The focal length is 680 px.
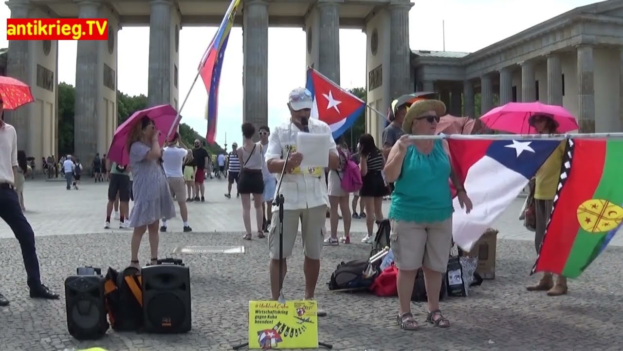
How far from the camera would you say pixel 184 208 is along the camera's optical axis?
1202 cm

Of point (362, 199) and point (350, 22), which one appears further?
point (350, 22)

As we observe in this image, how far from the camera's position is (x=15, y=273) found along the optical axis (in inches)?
317

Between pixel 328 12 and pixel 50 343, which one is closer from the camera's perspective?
pixel 50 343

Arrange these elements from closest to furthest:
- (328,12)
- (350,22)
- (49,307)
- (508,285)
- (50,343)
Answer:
(50,343) → (49,307) → (508,285) → (328,12) → (350,22)

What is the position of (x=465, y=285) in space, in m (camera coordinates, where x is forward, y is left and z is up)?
(6.88, -1.56, -1.12)

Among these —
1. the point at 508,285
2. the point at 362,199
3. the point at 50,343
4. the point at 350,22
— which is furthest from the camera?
the point at 350,22

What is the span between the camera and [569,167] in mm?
5766

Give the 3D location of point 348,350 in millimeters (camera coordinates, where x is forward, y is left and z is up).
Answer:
(4879, -266, -1265)

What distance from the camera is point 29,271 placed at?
21.5ft

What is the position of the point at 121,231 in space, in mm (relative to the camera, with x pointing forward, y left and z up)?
(12734, 3576, -1060)

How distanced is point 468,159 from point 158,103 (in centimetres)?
4128

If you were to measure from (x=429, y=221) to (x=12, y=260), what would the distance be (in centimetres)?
628

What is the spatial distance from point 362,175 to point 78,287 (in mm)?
6189

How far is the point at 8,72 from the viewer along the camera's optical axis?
4541 cm

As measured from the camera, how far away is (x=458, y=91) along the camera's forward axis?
54781mm

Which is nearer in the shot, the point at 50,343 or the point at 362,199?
the point at 50,343

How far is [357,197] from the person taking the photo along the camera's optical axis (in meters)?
15.5

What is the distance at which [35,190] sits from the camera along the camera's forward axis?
28859 millimetres

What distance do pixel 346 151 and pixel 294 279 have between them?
14.9 ft

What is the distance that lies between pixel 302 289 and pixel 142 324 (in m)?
2.12

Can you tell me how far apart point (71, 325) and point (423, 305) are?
315 cm

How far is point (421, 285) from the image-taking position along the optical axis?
667 cm
